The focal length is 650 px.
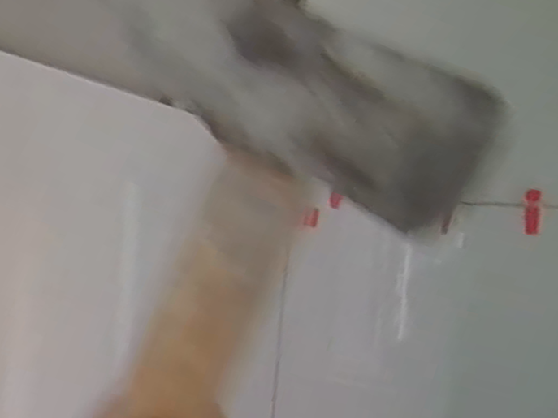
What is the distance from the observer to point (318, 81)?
0.485ft

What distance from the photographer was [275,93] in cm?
15.5

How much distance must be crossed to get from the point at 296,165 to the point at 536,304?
822 millimetres

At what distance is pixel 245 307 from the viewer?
18.8 cm

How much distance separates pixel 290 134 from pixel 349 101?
0.018 m

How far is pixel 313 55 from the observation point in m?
0.148

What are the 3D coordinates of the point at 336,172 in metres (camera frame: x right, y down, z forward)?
(0.013, -0.008, 0.150)

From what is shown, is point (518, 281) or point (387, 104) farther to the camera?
point (518, 281)

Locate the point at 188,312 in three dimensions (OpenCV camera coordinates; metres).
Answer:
(-0.026, 0.029, 0.183)

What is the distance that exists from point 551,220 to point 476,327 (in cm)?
19.2

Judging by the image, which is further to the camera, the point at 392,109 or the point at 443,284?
the point at 443,284

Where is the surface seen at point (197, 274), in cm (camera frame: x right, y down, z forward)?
(-2.3, 1.9, 18.2)

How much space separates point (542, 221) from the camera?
914mm

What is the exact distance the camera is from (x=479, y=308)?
0.971m

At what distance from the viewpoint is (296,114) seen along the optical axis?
0.152 metres

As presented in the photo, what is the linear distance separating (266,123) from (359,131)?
0.026 metres

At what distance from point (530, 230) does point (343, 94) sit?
840 millimetres

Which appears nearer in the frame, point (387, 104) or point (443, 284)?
point (387, 104)

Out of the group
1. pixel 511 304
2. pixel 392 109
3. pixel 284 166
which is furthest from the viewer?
pixel 511 304

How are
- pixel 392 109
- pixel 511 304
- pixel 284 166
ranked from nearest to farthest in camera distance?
pixel 392 109 → pixel 284 166 → pixel 511 304

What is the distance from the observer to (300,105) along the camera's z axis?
5.96 inches

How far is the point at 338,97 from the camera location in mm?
146
